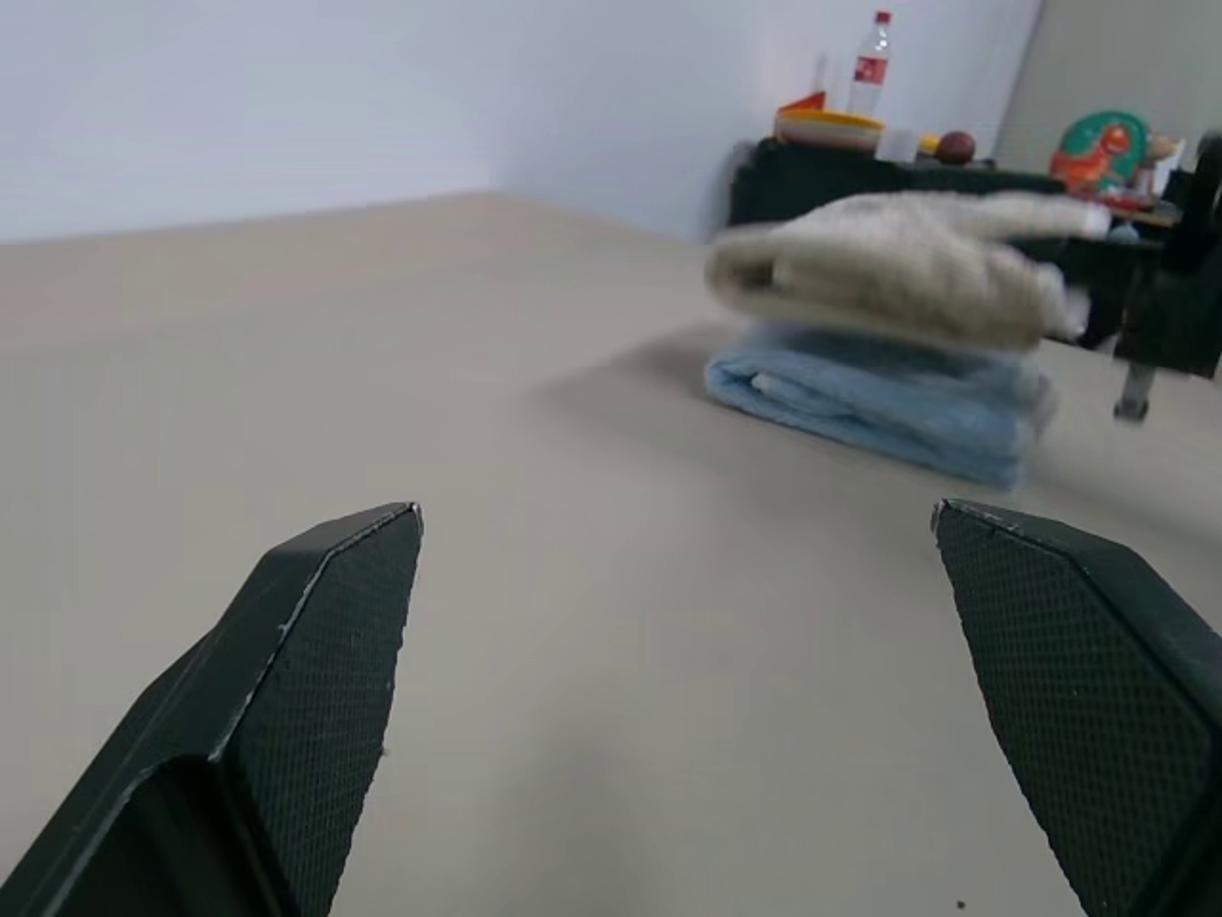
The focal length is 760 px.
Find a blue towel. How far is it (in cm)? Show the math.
Pixel: (957, 411)
Opposite edges: (739, 345), (1040, 431)
Size in pixels = √((1040 - 739)² + (431 - 345)²) = 313 px
True size ≈ 14.5 cm
Depth = focal length · true size / size in pixels = 760 · 14.5 / 313 = 35.2 cm
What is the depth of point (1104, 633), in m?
0.068
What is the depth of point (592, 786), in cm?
17.6
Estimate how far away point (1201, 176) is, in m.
0.280
